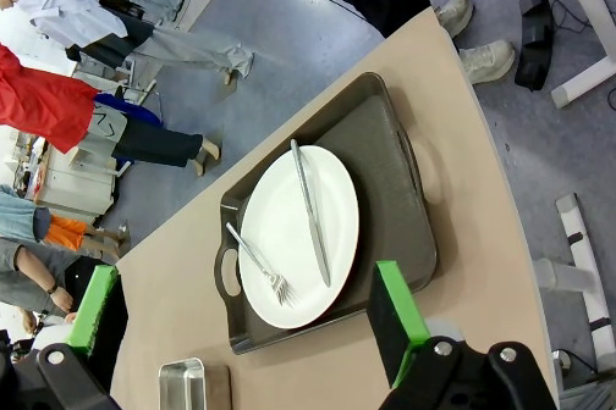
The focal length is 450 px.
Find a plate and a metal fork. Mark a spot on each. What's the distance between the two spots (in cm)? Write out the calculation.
Plate: at (274, 227), depth ~ 66.4 cm
Metal fork: at (280, 286), depth ~ 61.6 cm
Difference in the image plane ~ 7.8 cm
Depth difference = 66.4 - 61.6 = 4.8 cm
Total distance = sqrt(difference in the image plane**2 + depth difference**2) = sqrt(7.8**2 + 4.8**2) = 9.2 cm
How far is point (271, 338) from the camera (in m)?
0.614
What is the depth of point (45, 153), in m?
4.308
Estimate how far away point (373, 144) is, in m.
0.555
